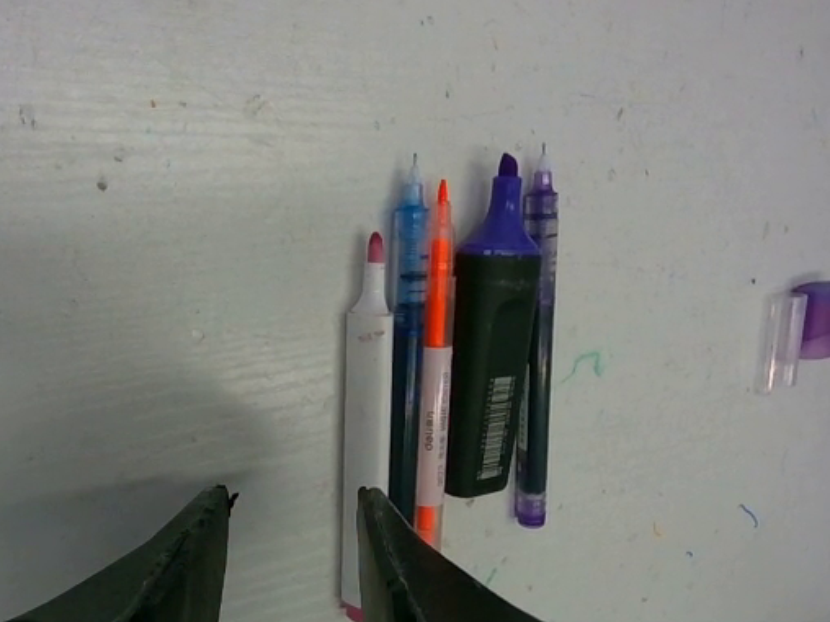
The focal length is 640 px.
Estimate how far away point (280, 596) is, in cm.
18.1
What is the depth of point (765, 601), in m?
0.331
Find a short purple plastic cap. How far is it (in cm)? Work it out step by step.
Location: (821, 317)
Endpoints: (820, 281), (820, 358)
Size in pixels = 358 − 281 = 77 px
Actual size ≈ 3.3 cm
Depth = focal length × actual size / size in pixels = 640 × 3.3 / 77 = 27.4 cm
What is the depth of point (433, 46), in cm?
16.4
